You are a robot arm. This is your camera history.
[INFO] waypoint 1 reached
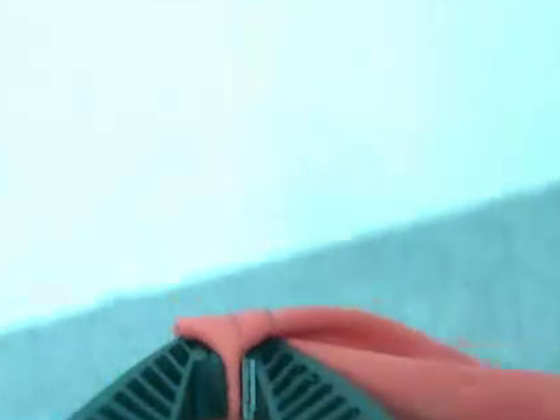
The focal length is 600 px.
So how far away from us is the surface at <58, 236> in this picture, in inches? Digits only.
21.9
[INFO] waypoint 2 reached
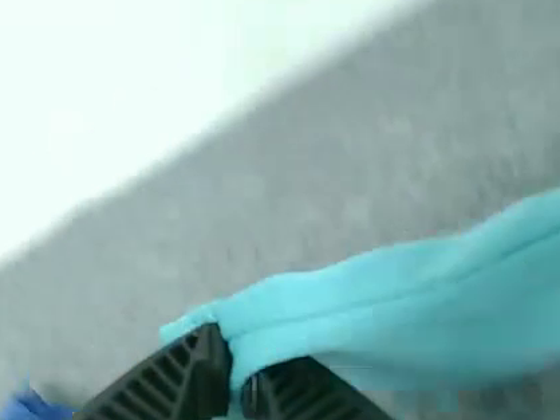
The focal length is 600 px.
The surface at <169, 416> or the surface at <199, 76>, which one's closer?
surface at <169, 416>
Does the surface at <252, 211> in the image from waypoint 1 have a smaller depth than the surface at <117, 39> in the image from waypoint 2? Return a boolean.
false
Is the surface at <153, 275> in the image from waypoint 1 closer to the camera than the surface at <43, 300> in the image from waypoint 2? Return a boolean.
false
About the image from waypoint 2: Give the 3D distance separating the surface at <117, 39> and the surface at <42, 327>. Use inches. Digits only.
9.6
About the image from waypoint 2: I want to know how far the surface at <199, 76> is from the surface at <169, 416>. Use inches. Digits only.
17.9
